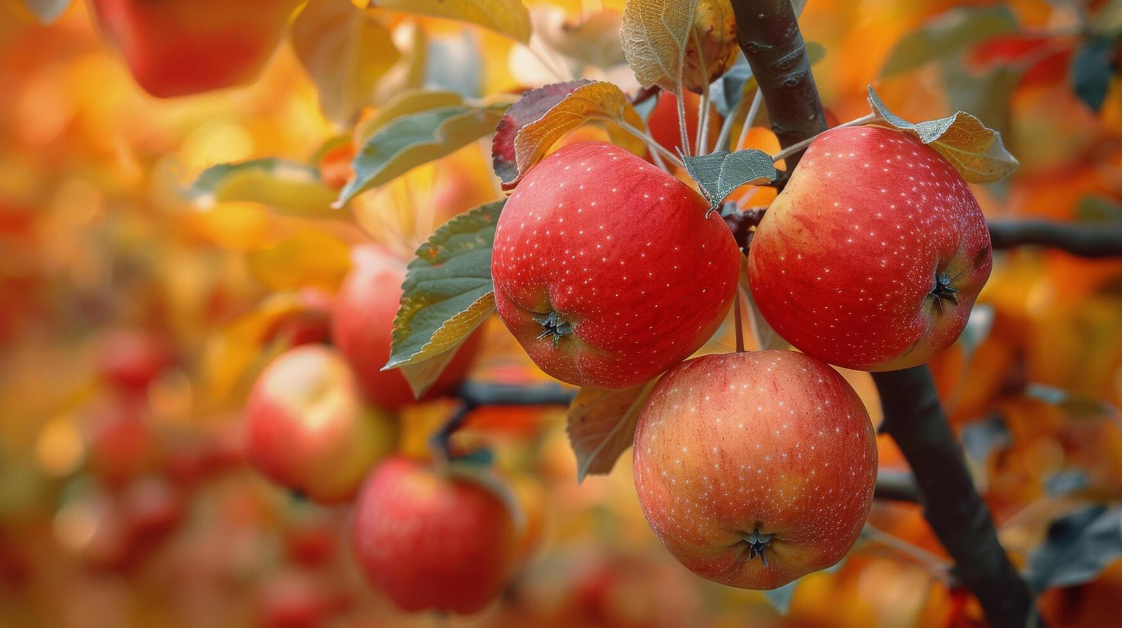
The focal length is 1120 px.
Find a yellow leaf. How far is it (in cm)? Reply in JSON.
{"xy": [957, 143], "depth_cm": 33.0}
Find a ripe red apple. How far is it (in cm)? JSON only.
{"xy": [870, 252], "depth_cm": 30.9}
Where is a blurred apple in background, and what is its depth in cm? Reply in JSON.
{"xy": [432, 538], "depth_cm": 55.7}
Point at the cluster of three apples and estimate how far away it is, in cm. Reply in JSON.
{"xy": [677, 285], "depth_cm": 31.8}
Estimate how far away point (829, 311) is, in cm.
31.7
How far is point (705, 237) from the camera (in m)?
0.321
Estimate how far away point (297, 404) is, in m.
0.594
